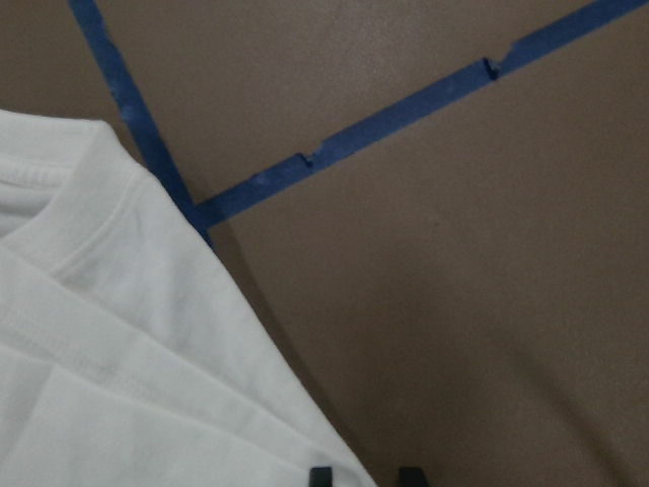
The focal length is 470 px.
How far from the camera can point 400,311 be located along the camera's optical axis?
16.1 cm

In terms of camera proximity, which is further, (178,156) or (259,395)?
(178,156)

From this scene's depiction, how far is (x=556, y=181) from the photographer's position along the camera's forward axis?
164 mm

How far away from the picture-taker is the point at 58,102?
18.1 centimetres

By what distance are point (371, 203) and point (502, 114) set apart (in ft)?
0.187

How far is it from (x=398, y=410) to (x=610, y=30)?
0.156 m

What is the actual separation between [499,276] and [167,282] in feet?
0.376

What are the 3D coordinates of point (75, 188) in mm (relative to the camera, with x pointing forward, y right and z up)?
(169, -90, 19)

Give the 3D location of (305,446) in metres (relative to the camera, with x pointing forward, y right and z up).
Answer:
(0.152, -0.006, -0.066)

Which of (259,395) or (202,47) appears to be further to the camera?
(202,47)

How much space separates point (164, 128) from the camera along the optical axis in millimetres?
177

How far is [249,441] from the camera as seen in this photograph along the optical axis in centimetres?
15.3

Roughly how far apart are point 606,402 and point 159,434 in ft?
0.485

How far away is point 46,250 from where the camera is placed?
169mm

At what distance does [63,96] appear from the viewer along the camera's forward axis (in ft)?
0.595

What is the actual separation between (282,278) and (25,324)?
92 mm

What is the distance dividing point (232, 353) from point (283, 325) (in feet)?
0.064

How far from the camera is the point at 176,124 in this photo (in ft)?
0.579

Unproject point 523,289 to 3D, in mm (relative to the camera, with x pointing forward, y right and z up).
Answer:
(160, 67, -16)

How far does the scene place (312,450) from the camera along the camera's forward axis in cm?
15.2
